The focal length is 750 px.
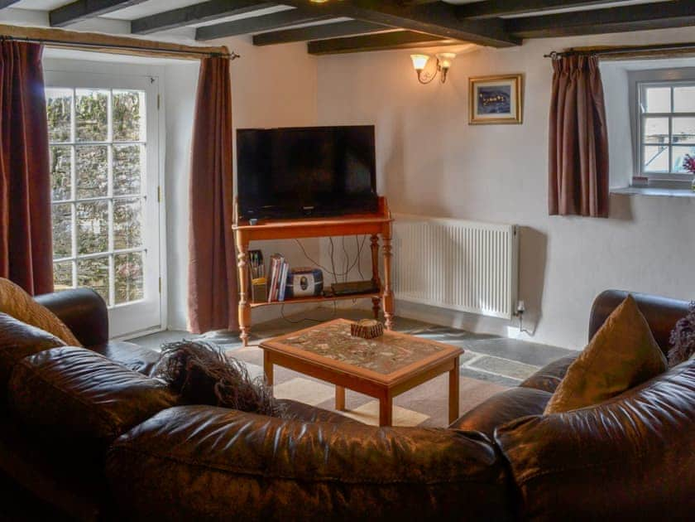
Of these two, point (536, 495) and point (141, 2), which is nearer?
point (536, 495)

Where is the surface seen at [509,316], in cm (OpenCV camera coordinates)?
(109, 38, 502)

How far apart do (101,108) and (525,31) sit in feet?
8.85

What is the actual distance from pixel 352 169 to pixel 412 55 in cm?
90

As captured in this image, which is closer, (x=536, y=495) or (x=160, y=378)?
(x=536, y=495)

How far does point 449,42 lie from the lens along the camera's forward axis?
5008 mm

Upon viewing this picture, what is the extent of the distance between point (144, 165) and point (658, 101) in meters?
3.39

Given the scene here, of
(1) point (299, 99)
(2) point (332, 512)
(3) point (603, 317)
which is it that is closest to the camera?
(2) point (332, 512)

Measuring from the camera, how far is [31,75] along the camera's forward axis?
3979 mm

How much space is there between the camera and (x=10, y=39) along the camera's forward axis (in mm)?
3883

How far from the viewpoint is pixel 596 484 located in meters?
1.30

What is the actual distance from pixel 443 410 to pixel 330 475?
8.29 feet

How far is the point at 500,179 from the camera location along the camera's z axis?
5.02 m

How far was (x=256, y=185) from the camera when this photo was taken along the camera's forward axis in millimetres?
5023

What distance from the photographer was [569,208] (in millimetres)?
4613

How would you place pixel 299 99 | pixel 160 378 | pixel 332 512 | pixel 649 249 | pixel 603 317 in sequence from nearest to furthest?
pixel 332 512 < pixel 160 378 < pixel 603 317 < pixel 649 249 < pixel 299 99

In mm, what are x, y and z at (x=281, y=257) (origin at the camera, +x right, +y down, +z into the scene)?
(-462, -26, 5246)

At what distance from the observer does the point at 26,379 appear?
1.73 m

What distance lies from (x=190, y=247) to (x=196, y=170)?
1.70 ft

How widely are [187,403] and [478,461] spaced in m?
0.74

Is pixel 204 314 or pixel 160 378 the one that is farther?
pixel 204 314

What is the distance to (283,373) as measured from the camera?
14.2 ft

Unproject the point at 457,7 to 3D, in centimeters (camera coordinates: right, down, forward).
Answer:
(59, -137, 404)
